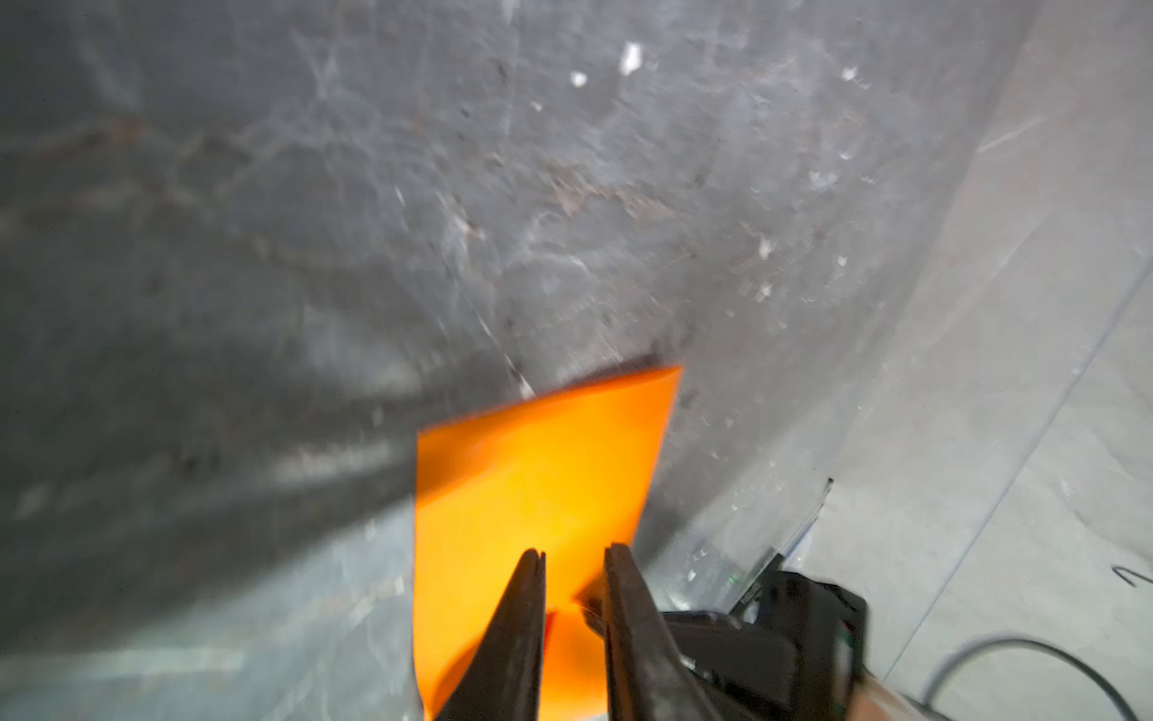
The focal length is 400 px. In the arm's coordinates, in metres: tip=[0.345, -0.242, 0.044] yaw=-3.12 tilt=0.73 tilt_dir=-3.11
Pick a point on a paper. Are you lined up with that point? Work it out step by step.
Paper: at (536, 475)
Going straight down, the gripper lands at: (501, 498)
Error right in the image: about 0.012 m
Error up in the image: about 0.002 m
Image right, in the arm's axes = (cos(yaw), sin(yaw)) = (cos(-3.12), sin(-3.12)) = (-1.000, -0.022)
Image up, in the arm's axes = (-sin(yaw), cos(yaw)) = (0.022, -1.000)
Move = error right * image right + error up * image up = 0.012 * (-1.000, -0.022) + 0.002 * (0.022, -1.000) = (-0.012, -0.002) m
Target = tip + move = (0.345, -0.242) + (-0.012, -0.002) = (0.333, -0.244) m
Distance to move = sqrt((-0.012)^2 + (-0.002)^2) = 0.012 m
Lined up (within 0.02 m)? 0.012 < 0.02, so yes
